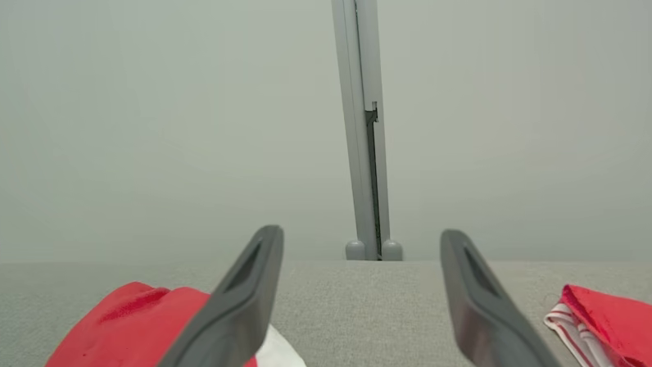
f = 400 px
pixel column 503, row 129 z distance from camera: 62 cm
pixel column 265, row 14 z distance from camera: 66 cm
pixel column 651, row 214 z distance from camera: 59 cm
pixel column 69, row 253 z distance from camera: 95 cm
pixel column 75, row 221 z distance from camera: 91 cm
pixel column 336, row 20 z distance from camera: 63 cm
